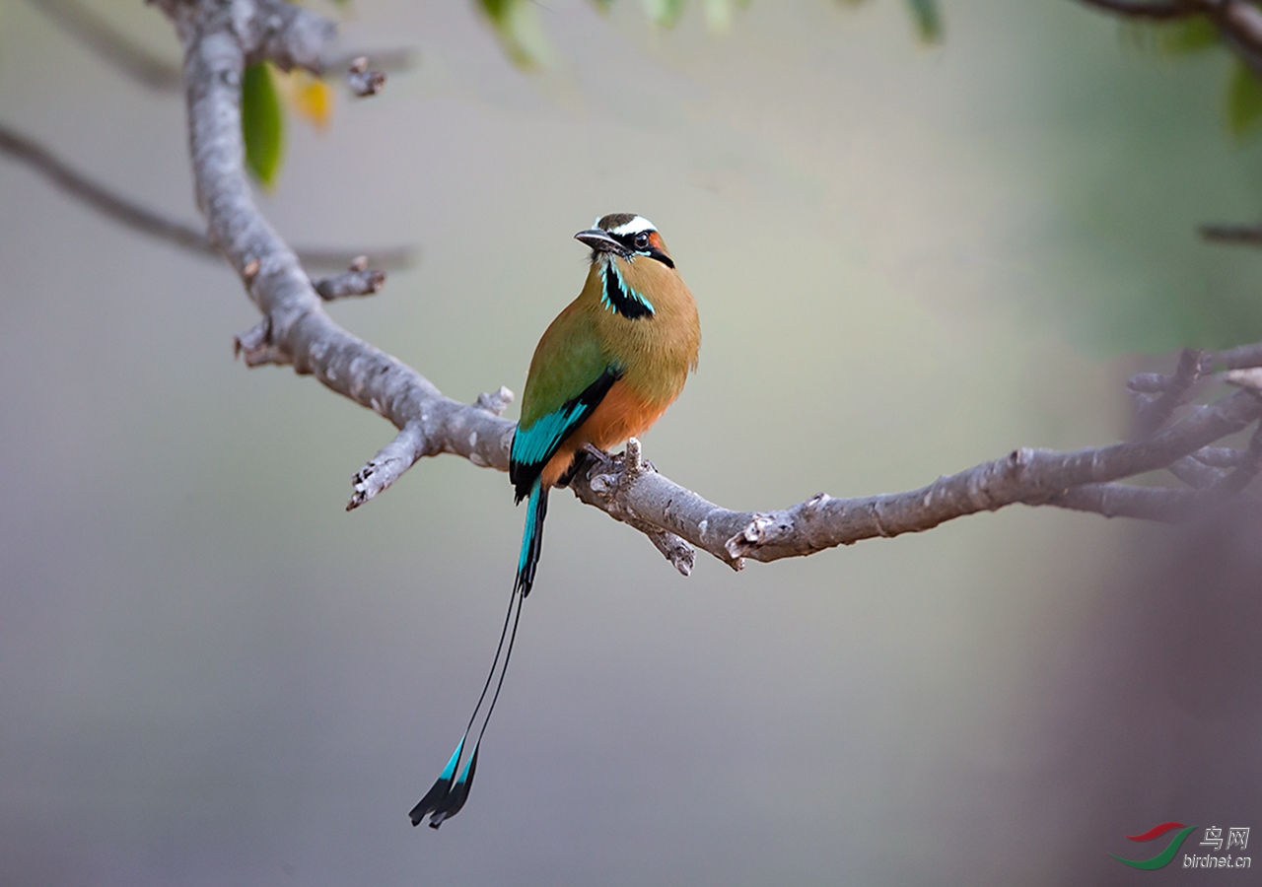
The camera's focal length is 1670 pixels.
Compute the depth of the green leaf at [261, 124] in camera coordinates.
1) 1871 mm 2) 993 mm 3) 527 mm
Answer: 2
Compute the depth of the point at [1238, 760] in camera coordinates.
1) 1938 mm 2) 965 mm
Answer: 2
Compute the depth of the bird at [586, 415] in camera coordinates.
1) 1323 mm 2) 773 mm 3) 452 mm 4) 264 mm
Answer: 2
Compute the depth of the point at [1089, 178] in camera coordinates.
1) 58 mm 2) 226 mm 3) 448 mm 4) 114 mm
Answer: 3
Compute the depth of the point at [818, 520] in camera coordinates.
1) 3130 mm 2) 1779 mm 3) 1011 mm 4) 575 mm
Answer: 4
